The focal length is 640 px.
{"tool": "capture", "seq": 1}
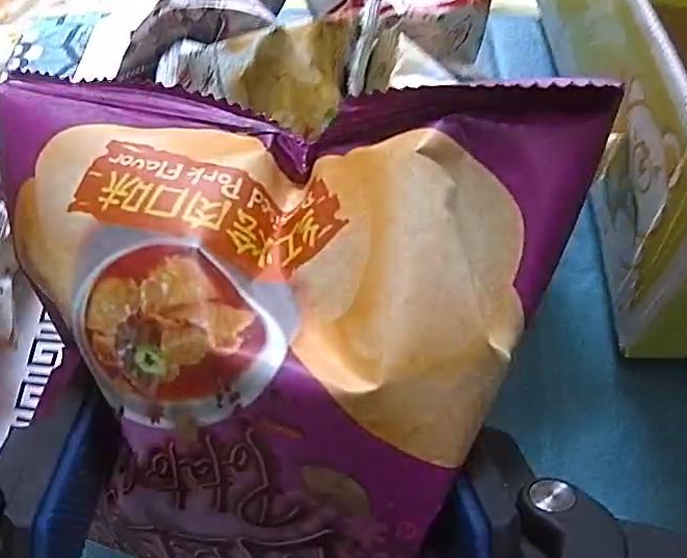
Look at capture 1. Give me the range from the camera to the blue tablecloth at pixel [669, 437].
The depth of the blue tablecloth at pixel [669, 437] is 26.8 centimetres.
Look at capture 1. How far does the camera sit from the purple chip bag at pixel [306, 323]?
The purple chip bag at pixel [306, 323] appears at a camera distance of 8.7 centimetres.
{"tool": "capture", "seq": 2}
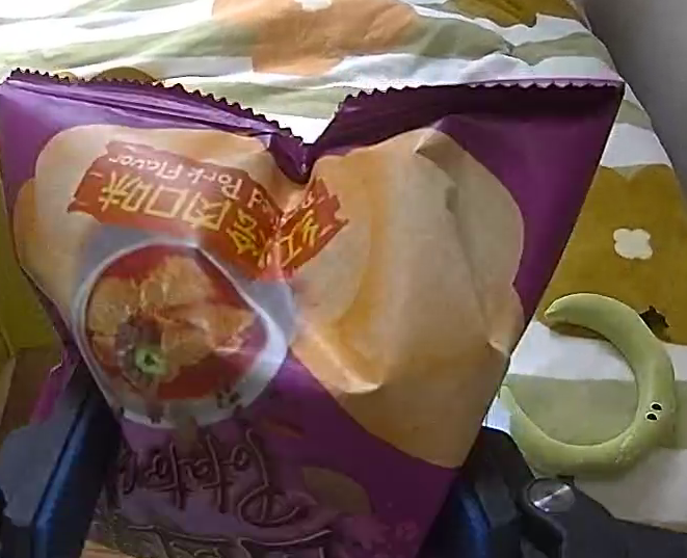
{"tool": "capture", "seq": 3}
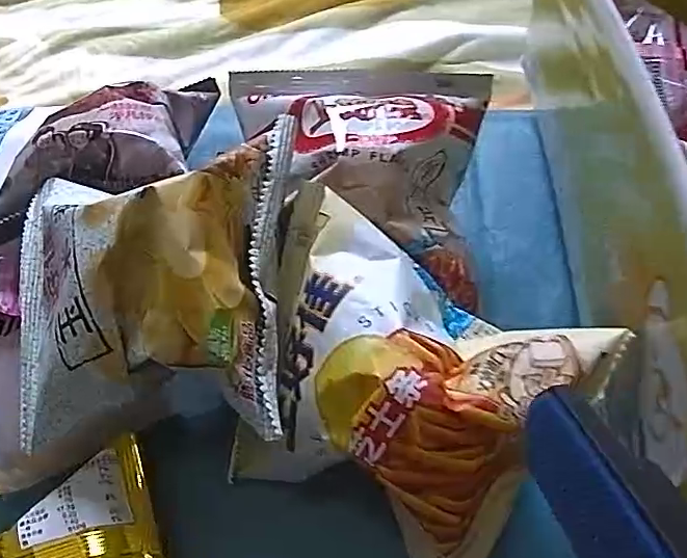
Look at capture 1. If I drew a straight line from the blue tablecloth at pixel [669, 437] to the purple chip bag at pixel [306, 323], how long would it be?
The blue tablecloth at pixel [669, 437] and the purple chip bag at pixel [306, 323] are 25.1 centimetres apart.
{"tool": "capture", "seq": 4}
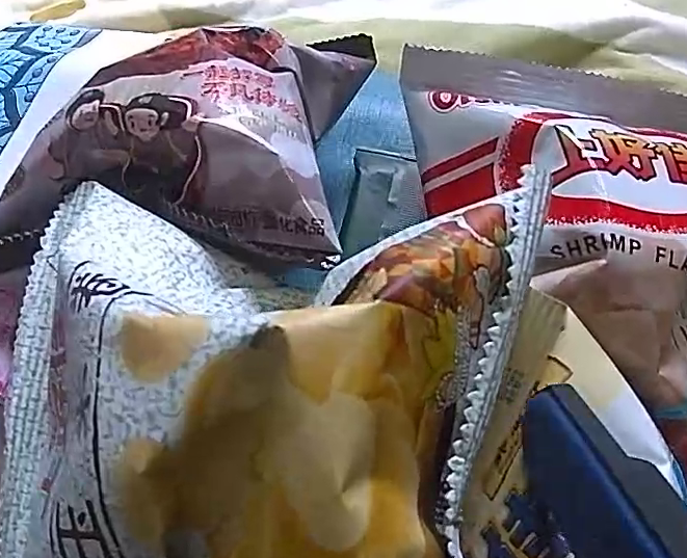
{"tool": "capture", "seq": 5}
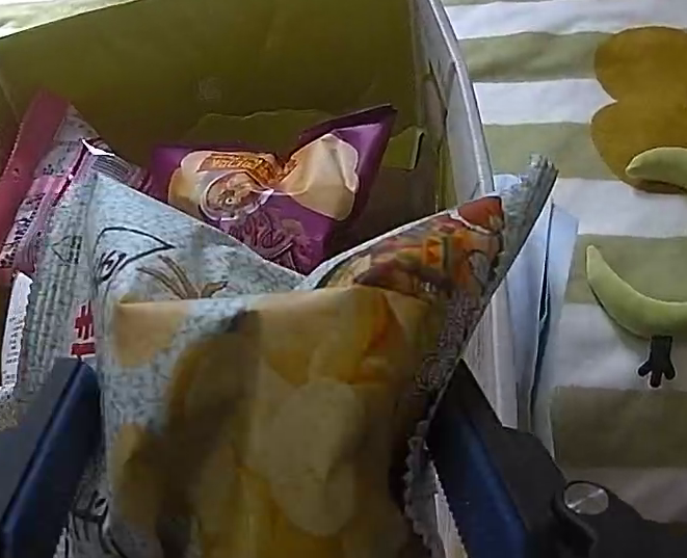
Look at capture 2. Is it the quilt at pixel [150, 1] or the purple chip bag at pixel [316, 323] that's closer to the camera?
In the comparison between the quilt at pixel [150, 1] and the purple chip bag at pixel [316, 323], the closer to the camera is the purple chip bag.
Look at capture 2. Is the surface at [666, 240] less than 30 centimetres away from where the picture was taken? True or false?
False
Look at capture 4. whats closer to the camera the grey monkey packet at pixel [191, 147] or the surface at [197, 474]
Of the grey monkey packet at pixel [191, 147] and the surface at [197, 474], the shallower in depth is the surface at [197, 474].
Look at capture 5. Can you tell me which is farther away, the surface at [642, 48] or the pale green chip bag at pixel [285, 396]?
Measured from the camera, the farther of the surface at [642, 48] and the pale green chip bag at pixel [285, 396] is the surface at [642, 48].
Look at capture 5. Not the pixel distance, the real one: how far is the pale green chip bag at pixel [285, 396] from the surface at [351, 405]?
The distance of the pale green chip bag at pixel [285, 396] from the surface at [351, 405] is about 1.0 centimetres.
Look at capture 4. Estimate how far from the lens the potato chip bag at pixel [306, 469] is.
Relative to the camera, the potato chip bag at pixel [306, 469] sits at a depth of 8.4 centimetres.
